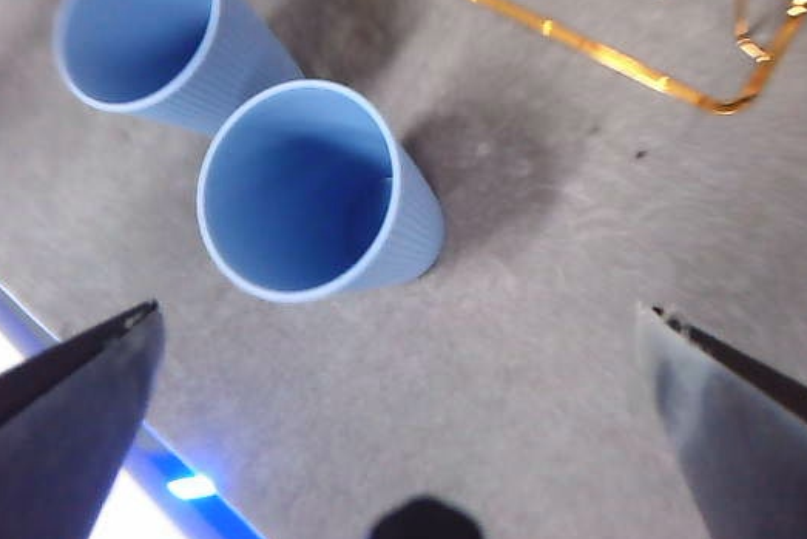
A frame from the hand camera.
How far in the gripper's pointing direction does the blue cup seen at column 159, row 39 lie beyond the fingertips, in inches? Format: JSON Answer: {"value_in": 10.1}
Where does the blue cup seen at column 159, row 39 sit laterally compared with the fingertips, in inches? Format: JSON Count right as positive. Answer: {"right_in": -5.2}
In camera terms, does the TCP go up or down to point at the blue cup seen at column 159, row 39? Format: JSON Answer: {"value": "up"}
